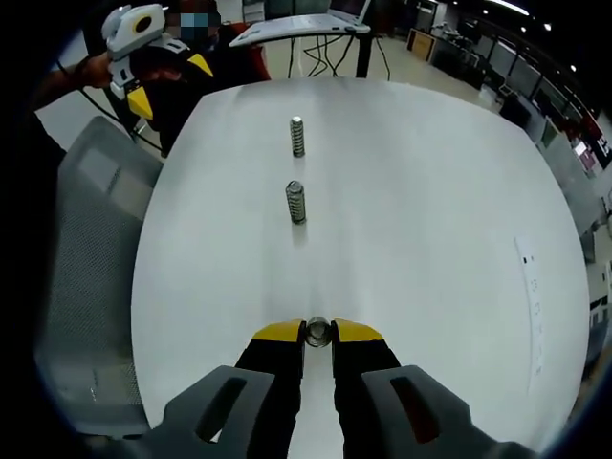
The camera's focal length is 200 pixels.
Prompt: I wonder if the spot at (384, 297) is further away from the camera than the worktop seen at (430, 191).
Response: no

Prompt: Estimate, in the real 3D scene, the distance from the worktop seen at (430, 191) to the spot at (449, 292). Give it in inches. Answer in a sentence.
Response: As the crow flies, the worktop seen at (430, 191) to the spot at (449, 292) is 5.2 in.

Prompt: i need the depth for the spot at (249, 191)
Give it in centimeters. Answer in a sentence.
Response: The range from the camera to the spot at (249, 191) is 23.1 cm.

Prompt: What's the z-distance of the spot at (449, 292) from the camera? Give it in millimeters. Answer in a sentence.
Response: Seen from the camera, the spot at (449, 292) lies at a depth of 180 mm.

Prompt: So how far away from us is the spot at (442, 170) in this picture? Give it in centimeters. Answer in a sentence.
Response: From the viewpoint of this photo, the spot at (442, 170) is 25.2 cm away.

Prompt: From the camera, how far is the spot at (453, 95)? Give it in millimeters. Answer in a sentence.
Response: Along the camera's viewing axis, the spot at (453, 95) is 2012 mm out.

